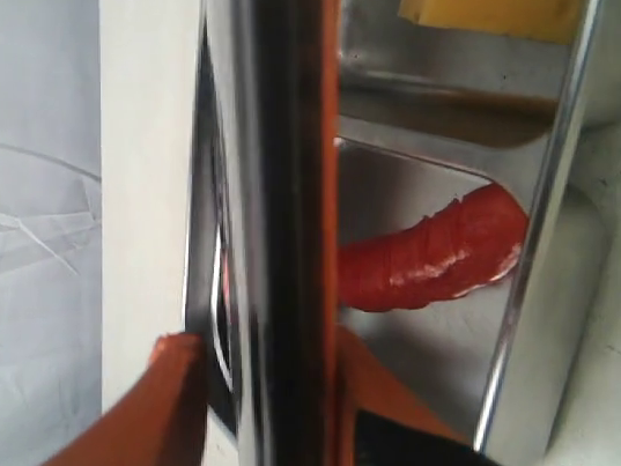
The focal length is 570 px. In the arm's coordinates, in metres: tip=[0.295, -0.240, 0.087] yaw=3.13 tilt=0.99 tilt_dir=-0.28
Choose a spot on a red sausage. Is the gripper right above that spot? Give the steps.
Red sausage: pixel (464, 248)
Going straight down, the gripper lands at: (544, 300)
Gap right in the picture ≈ -0.013 m
Gap up in the picture ≈ 0.017 m
Picture right, in the arm's axes = (cos(yaw), sin(yaw)) = (cos(3.13), sin(3.13)) = (-1.000, 0.012)
Picture up, in the arm's axes = (-sin(yaw), cos(yaw)) = (-0.012, -1.000)
Move = gap right × picture right + gap up × picture up = -0.013 × (-1.000, 0.012) + 0.017 × (-0.012, -1.000) = (0.013, -0.017) m
New position = tip + move = (0.295, -0.240) + (0.013, -0.017) = (0.308, -0.257) m
Distance to move = √(0.013² + (-0.017)²) = 0.021 m
Lined up (within 0.02 m)? 0.021 ≥ 0.02, so no
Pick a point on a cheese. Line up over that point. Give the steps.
Cheese: pixel (529, 5)
Going straight down, the gripper lands at: (544, 300)
Gap right in the picture ≈ 0.001 m
Gap up in the picture ≈ 0.085 m
Picture right, in the arm's axes = (cos(yaw), sin(yaw)) = (cos(3.13), sin(3.13)) = (-1.000, 0.012)
Picture up, in the arm's axes = (-sin(yaw), cos(yaw)) = (-0.012, -1.000)
Move = gap right × picture right + gap up × picture up = 0.001 × (-1.000, 0.012) + 0.085 × (-0.012, -1.000) = (-0.002, -0.085) m
New position = tip + move = (0.295, -0.240) + (-0.002, -0.085) = (0.293, -0.325) m
Distance to move = √((-0.002)² + (-0.085)²) = 0.085 m
Lined up already (within 0.02 m)? 0.085 ≥ 0.02, so no
